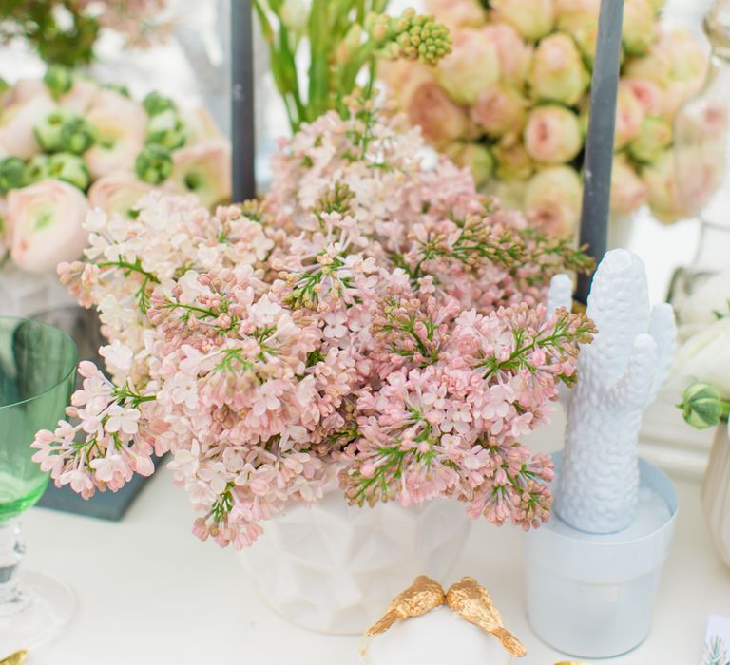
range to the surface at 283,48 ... 1124 mm
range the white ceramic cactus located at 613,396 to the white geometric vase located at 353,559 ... 181 mm
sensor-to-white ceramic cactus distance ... 846 mm
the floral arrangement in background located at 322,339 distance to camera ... 826 mm
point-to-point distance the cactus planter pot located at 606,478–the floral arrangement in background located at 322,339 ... 193 mm
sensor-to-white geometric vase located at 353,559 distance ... 873 mm
